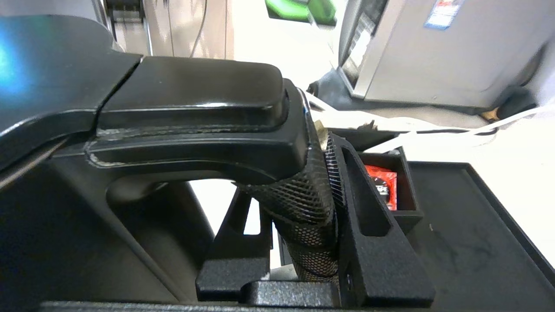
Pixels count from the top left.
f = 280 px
Determine whether point x=264, y=101 or point x=499, y=294 is closer to the camera.

Point x=264, y=101.

Give an estimate of the distance between point x=264, y=101 and point x=373, y=105. Measure in inches. Say it as you would aloud.

Twenty-one inches.

does point x=198, y=37 sit further than 100 inches away from the lens

No.

Please tell me the depth of point x=373, y=105 as seen from the camera. Measure in inches. Say it as you would aloud.

Twenty-two inches.

Point x=282, y=185: less than 6 inches from camera?

Yes.

What is the Euclidean distance between point x=499, y=294 and point x=156, y=100, in inches? Say it as you would aloud.

Seventeen inches.

In three-dimensional space, how far apart are point x=282, y=185 and point x=93, y=99, in inches? Say it as you would aloud.

Two inches.

